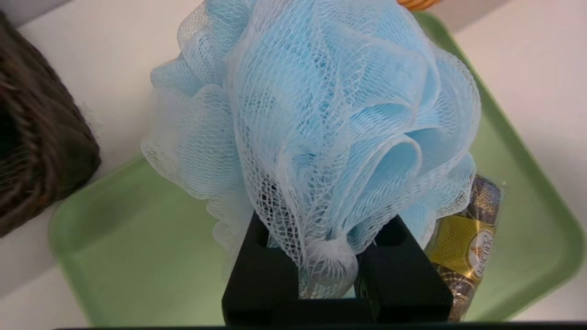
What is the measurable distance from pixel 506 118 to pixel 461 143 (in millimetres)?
179

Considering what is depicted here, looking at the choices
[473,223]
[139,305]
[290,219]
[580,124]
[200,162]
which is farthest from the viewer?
[580,124]

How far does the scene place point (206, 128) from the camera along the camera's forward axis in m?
0.142

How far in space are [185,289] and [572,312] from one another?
0.322 m

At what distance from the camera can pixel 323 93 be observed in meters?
0.105

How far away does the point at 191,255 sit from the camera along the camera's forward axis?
0.248m

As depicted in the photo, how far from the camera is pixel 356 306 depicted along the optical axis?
0.093 meters

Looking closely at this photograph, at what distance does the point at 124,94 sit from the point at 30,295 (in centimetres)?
18.9

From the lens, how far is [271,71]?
4.06 inches

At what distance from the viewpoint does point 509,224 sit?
25.2 cm

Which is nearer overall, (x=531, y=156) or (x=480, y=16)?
(x=531, y=156)

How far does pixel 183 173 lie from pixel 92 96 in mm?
189

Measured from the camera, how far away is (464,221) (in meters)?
0.222

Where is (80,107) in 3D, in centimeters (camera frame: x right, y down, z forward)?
(-19.4, -5.5, 26.8)

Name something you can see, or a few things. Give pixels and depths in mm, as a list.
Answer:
- chocolate [467, 243]: 215 mm
- puff [316, 119]: 104 mm

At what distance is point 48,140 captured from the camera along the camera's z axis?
0.522 ft

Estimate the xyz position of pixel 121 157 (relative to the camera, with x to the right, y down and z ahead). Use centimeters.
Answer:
(-15.2, -0.8, 26.0)
